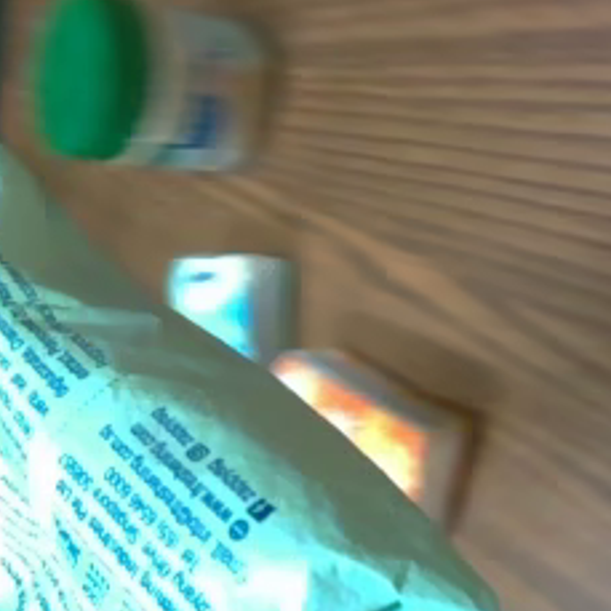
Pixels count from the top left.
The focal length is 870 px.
the bag/the jar closer to camera = The bag.
the jar est. width = 59 millimeters.
true length of the jar = 95 millimeters.
